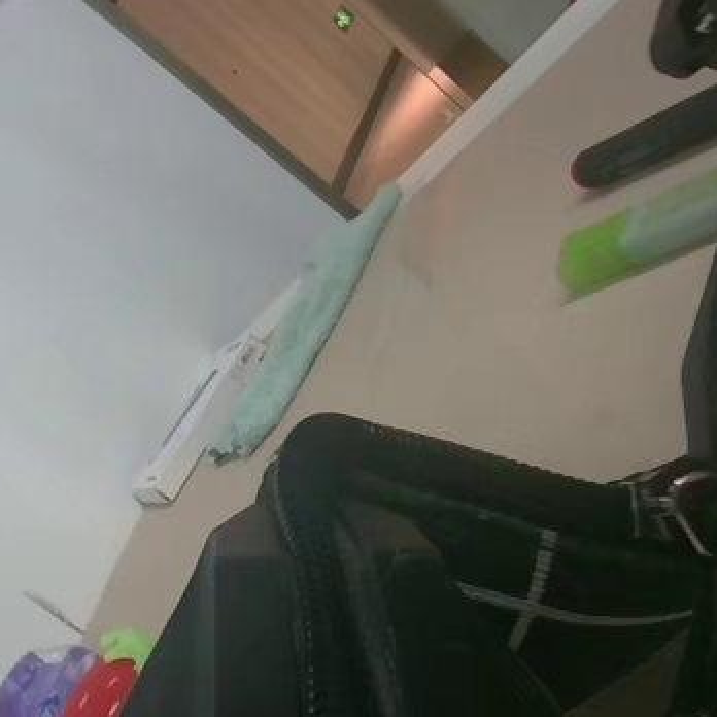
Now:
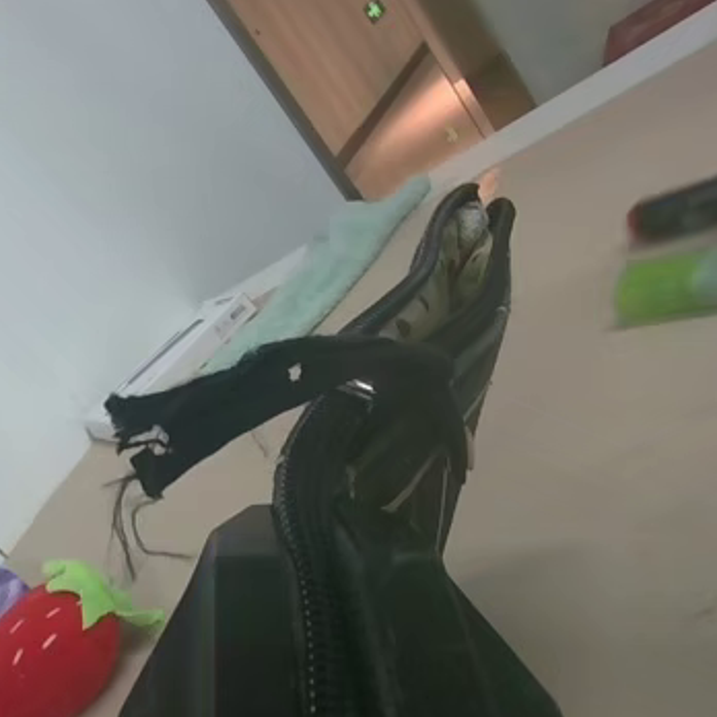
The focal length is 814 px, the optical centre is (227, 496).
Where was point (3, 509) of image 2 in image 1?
[70, 591]
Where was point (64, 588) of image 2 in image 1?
[120, 656]
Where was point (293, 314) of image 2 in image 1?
[295, 346]
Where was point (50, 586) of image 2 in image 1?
[108, 656]
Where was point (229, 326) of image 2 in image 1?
[243, 370]
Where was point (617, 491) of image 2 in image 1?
[580, 462]
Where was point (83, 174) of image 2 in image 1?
[81, 260]
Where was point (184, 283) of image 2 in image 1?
[198, 336]
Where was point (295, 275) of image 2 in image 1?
[292, 307]
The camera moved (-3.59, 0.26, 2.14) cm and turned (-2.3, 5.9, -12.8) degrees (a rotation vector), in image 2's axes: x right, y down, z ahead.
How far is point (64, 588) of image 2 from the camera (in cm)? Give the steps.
In image 1: (120, 656)
Lens distortion: small
Corrected for the turn = (120, 656) rotated by (2.3, -5.9, 12.8) degrees = (5, 588)
Parallax in x = 5 - 64 = -59 px
Pixels from centre = 5 - 227 = -222 px
Depth = (focal length * move right - pixels from centre * move ahead) / parallax = (814 * (-3.59) - (-222) * 2.14) / (-59) = (-2922.26 - (-475.08)) / (-59) = -2447.18 / (-59) = 41.5 cm
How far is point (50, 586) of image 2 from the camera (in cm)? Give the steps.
In image 1: (108, 656)
Lens distortion: small
Corrected for the turn = (108, 656) rotated by (2.3, -5.9, 12.8) degrees = (-7, 586)
Parallax in x = -7 - 50 = -57 px
Pixels from centre = -7 - 227 = -234 px
Depth = (focal length * move right - pixels from centre * move ahead) / parallax = (814 * (-3.59) - (-234) * 2.14) / (-57) = (-2922.26 - (-500.76)) / (-57) = -2421.5 / (-57) = 42.5 cm
